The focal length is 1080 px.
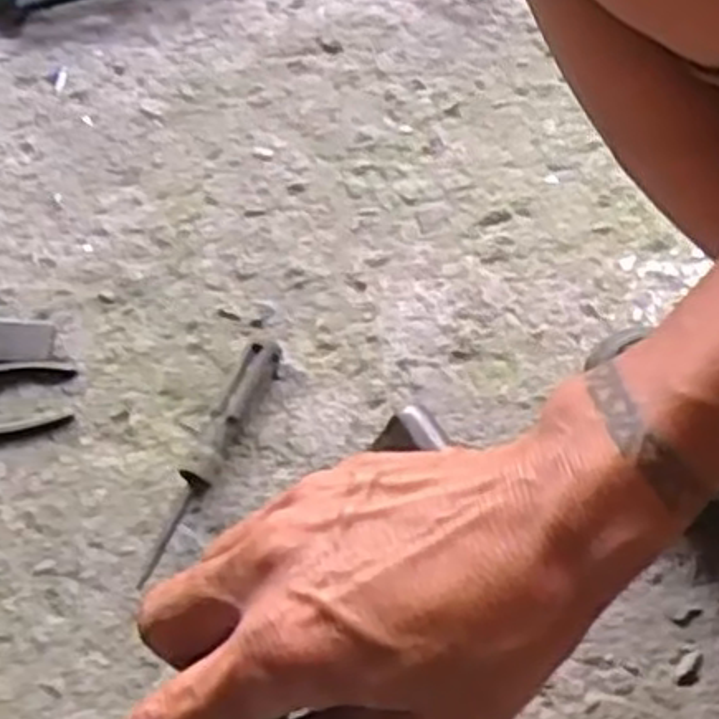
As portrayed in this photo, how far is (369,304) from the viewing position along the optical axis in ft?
2.139

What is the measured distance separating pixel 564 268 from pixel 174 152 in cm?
27.1

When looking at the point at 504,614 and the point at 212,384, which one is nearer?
the point at 504,614

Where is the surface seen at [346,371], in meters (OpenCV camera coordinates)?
(-0.007, 0.007, 0.633)

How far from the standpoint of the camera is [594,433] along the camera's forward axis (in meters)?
0.272

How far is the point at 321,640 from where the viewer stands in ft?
0.885

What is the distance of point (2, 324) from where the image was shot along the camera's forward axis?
2.220 ft

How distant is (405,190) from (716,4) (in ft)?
1.324

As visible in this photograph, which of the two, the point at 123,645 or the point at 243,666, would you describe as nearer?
the point at 243,666

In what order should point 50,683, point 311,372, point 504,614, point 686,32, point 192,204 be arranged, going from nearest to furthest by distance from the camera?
point 504,614
point 686,32
point 50,683
point 311,372
point 192,204

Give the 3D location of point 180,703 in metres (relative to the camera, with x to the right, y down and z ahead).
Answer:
(-0.045, 0.088, 0.281)

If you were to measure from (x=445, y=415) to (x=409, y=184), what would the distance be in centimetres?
16.8

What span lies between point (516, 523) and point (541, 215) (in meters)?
0.426

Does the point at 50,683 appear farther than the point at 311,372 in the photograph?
No

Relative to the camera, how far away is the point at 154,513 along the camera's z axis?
0.606 meters

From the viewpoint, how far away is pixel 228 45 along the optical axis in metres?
0.767

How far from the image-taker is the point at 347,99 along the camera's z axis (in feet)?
2.389

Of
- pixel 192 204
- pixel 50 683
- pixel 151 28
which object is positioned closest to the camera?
pixel 50 683

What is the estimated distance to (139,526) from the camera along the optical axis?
603 millimetres

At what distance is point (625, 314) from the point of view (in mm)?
622

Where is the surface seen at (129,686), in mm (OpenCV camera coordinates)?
(-115, 166, 562)

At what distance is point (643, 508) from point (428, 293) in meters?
0.396

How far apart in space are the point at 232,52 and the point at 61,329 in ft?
0.762
